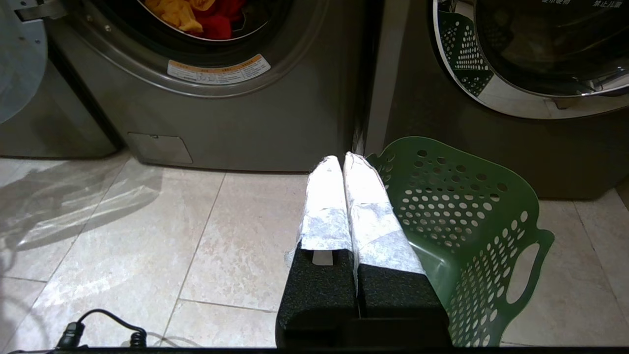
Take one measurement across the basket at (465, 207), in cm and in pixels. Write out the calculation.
Real size ≈ 32.4 cm
Opposite edges: (434, 140), (516, 316)
Size in the image = √((516 - 434)² + (316 - 140)²) = 194 px
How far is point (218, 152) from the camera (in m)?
0.90
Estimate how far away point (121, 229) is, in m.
0.87
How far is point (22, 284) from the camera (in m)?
0.78
